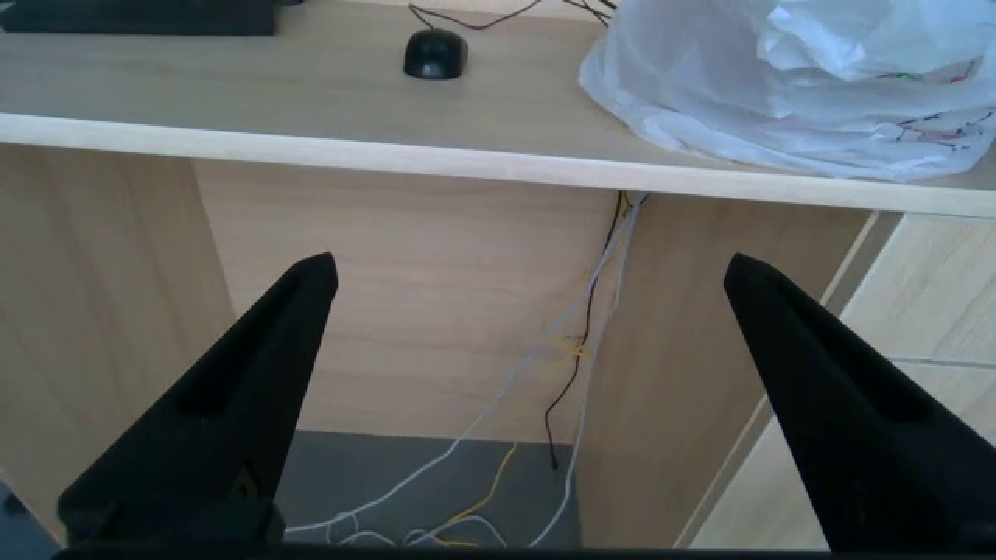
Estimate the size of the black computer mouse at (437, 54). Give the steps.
Physical span ≈ 5.1 cm
Edges: (407, 50), (465, 58)
Span in pixels = √((465 - 407)² + (58 - 50)²) = 59 px
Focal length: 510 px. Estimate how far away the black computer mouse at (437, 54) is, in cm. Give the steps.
Distance from the camera = focal length · physical span / span in pixels = 510 · 5.1 / 59 = 44.1 cm
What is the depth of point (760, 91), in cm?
28.9
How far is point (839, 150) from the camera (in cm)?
30.6
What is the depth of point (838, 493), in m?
0.09
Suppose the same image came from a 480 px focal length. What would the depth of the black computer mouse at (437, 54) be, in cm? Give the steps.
Distance from the camera = focal length · physical span / span in pixels = 480 · 5.1 / 59 = 41.5 cm
